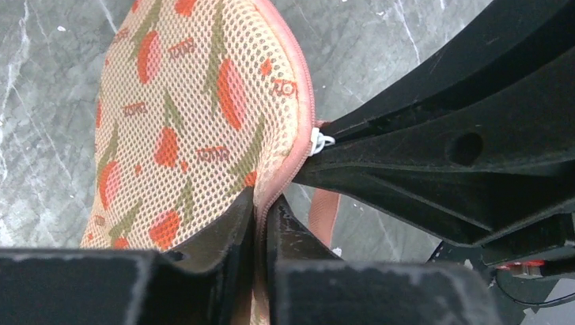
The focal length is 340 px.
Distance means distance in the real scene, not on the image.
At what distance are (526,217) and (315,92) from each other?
20.8cm

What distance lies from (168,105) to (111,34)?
12.9cm

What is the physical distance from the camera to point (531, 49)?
0.246 feet

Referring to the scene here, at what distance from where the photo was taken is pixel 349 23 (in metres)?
0.292

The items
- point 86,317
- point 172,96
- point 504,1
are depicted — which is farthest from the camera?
point 172,96

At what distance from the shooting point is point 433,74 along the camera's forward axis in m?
0.098

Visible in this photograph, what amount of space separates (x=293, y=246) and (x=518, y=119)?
57 mm

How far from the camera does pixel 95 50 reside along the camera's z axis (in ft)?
0.801

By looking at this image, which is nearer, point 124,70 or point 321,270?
point 321,270

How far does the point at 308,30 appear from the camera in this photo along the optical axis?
11.14 inches

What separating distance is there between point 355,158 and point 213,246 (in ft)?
0.176

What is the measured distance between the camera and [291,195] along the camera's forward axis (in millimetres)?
280

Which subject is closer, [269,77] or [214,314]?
[214,314]

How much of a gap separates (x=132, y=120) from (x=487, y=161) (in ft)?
0.548

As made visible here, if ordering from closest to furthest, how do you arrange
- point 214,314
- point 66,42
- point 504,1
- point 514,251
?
1. point 214,314
2. point 504,1
3. point 514,251
4. point 66,42

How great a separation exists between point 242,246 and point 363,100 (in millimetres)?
234

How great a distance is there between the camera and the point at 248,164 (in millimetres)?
136

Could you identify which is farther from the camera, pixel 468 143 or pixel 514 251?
pixel 514 251

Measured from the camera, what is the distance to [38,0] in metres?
0.235

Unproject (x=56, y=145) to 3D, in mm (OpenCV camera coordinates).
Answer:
(-166, -12, 238)

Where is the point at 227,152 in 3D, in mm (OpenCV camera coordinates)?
(-25, -4, 143)

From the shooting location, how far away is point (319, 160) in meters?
0.124

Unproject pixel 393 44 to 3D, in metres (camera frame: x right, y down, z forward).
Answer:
(0.094, -0.105, 0.302)
